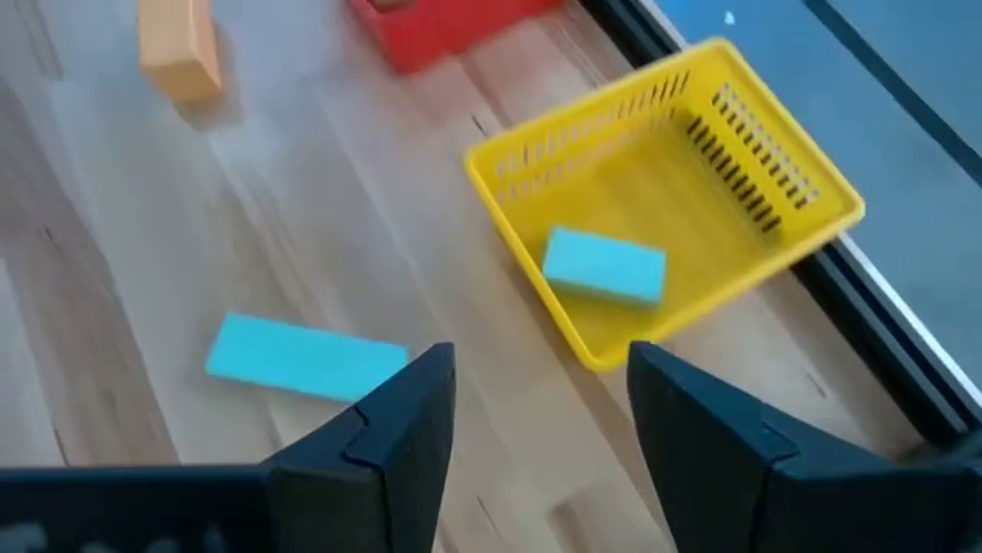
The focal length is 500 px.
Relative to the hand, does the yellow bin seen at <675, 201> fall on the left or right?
right
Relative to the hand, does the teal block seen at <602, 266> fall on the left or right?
right
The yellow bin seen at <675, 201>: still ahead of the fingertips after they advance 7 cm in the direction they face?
yes
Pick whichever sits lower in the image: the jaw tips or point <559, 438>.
point <559, 438>
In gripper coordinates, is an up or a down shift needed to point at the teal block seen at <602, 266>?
down
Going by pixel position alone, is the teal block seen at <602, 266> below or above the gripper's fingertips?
above
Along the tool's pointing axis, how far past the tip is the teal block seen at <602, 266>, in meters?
0.140
